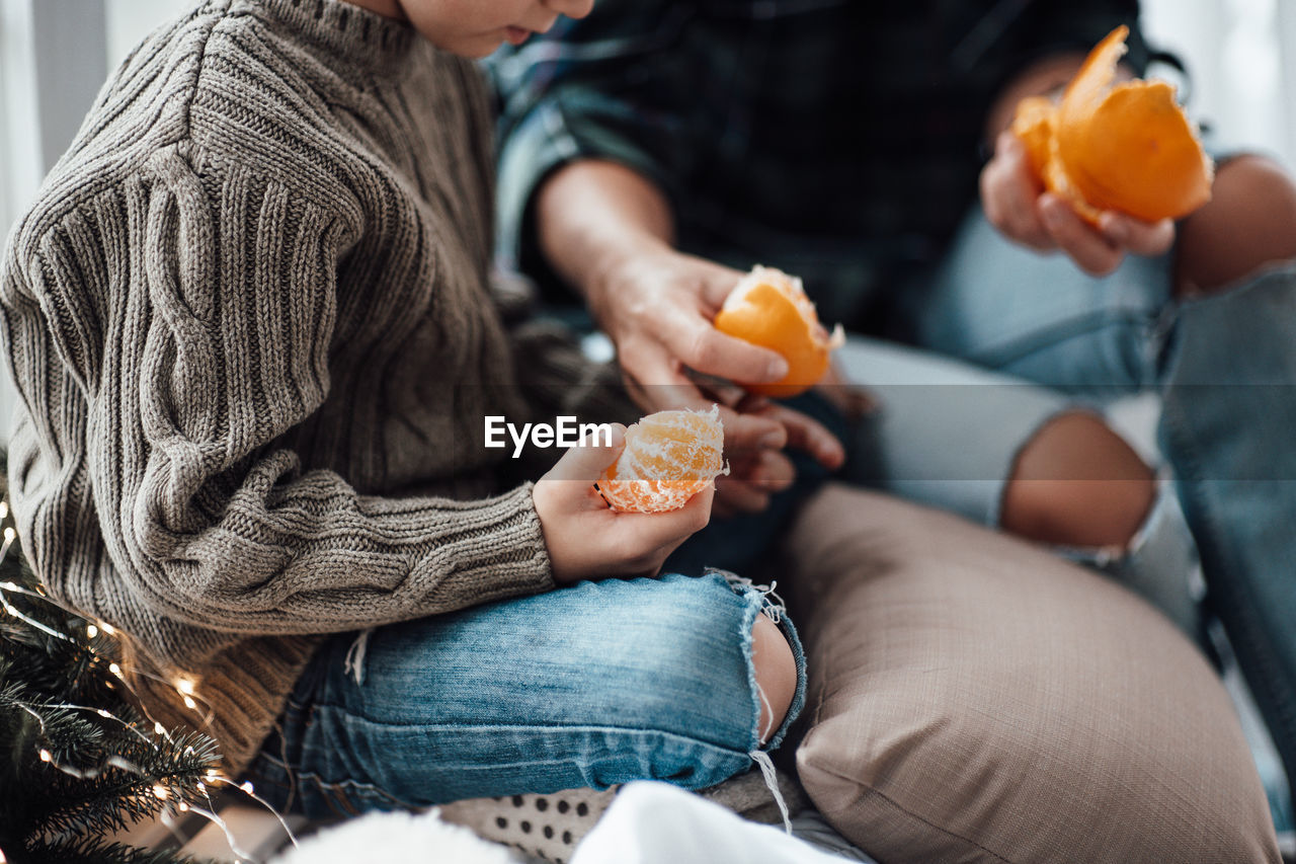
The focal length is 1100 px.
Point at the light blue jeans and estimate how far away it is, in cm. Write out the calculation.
Pixel: (528, 698)
Endpoints: (263, 749), (800, 651)
Size in pixels = √((800 - 263)² + (749 - 651)²) = 546 px
Actual size ≈ 26.0 cm
Distance = focal length · actual size / size in pixels = 1100 · 26.0 / 546 = 52.4 cm
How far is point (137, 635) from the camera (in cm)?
52.9
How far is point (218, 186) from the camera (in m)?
0.48
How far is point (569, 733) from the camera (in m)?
0.51
